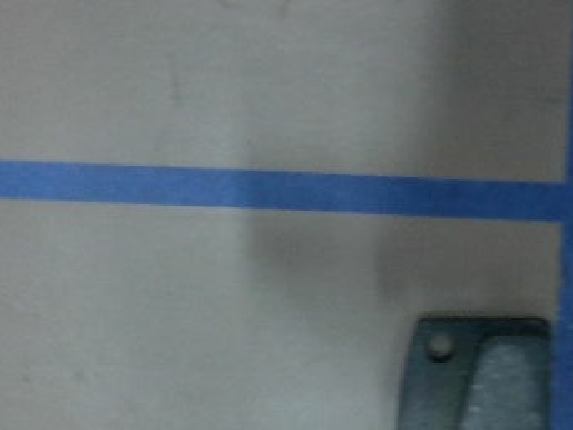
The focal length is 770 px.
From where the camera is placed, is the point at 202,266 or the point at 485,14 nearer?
the point at 485,14

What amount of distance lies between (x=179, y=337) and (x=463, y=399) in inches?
3.03

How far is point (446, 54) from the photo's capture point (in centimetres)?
18.3

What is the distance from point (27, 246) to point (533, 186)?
0.13 m

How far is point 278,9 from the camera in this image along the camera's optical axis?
18.6 centimetres

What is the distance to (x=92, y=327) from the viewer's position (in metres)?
0.21

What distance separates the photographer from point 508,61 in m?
0.18

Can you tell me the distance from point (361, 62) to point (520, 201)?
0.05m

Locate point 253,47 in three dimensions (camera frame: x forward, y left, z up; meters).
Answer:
(0.189, 0.008, 0.040)

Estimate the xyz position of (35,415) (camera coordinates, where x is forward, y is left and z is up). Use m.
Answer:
(0.220, 0.070, -0.056)

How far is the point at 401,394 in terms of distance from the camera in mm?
202

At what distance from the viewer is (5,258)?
0.688 feet

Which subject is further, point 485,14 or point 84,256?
point 84,256

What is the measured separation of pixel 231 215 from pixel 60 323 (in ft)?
0.18

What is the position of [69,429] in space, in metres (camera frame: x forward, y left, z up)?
(0.220, 0.061, -0.060)

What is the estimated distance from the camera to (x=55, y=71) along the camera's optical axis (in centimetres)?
19.6

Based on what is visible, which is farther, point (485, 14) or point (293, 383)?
point (293, 383)

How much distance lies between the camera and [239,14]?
18.7 centimetres

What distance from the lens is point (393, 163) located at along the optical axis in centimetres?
19.1

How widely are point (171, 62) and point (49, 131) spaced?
3.6 centimetres
